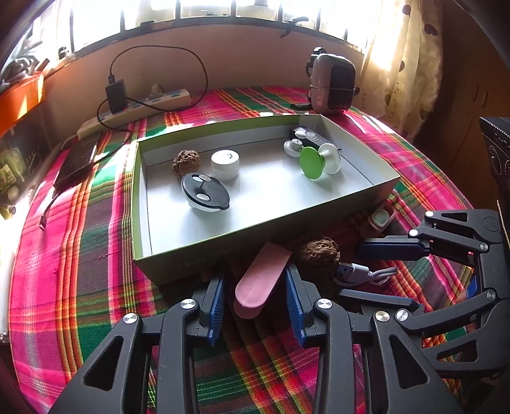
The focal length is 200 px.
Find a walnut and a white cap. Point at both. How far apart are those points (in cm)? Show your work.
Walnut: pixel (186, 163), depth ≈ 17.0 cm
White cap: pixel (225, 160), depth ≈ 17.6 cm
Offset across the image ≈ 3.6 cm
Depth offset = 17.6 - 17.0 = 0.6 cm
Straight-line distance = √(offset across the image² + depth offset²) = √(3.6² + 0.6²) = 3.6 cm
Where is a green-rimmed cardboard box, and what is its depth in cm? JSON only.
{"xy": [275, 203], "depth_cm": 17.0}
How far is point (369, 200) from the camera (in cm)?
15.9
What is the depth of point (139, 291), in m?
0.112
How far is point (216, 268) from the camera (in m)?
0.111
